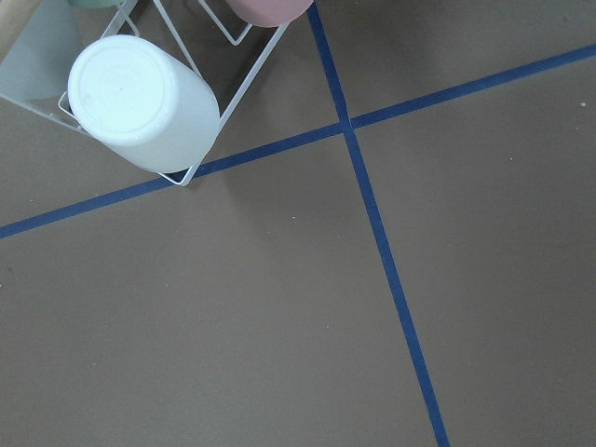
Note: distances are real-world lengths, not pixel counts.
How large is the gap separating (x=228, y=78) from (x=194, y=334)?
0.752 ft

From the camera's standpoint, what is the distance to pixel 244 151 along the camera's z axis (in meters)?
0.38

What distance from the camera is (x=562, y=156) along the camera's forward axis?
371 mm

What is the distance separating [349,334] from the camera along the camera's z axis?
379 millimetres

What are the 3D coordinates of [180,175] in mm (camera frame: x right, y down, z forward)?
(-104, -45, 382)

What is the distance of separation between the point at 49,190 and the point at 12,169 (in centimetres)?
4.0

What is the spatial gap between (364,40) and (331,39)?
2.9 centimetres

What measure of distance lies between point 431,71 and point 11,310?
43.2 centimetres

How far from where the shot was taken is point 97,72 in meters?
0.22

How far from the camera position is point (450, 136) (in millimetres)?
375

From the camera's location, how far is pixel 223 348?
1.261 feet

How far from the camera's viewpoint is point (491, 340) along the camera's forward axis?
37.4 cm

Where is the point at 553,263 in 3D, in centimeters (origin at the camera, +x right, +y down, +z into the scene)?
(21.9, 3.2, 37.1)

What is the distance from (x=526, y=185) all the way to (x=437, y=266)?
0.339ft

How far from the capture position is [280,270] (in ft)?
1.25

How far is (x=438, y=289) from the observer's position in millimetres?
376

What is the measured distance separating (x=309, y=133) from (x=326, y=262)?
114 mm

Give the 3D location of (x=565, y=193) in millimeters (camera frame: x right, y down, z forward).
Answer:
(229, -28, 371)
